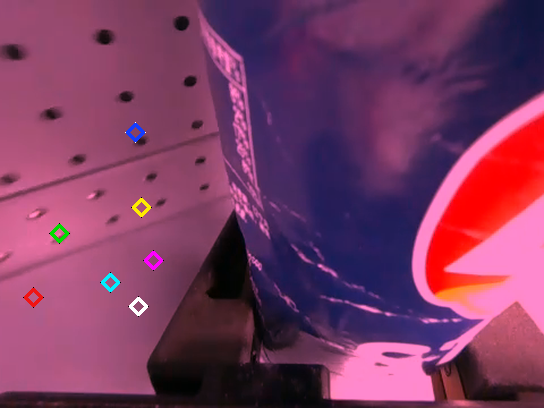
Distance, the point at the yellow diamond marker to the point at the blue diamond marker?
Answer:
2.1in
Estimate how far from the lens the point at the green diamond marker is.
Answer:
7.3in
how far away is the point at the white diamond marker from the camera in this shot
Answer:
7.6in
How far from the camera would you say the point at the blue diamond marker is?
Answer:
6.2in
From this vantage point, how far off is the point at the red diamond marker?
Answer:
7.4in
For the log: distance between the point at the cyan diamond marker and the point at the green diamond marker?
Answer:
1.3in
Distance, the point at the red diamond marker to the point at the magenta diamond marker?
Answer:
2.2in
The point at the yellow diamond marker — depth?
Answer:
7.8in
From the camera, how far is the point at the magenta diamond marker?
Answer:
8.0in
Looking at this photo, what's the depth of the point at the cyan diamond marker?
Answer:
7.7in
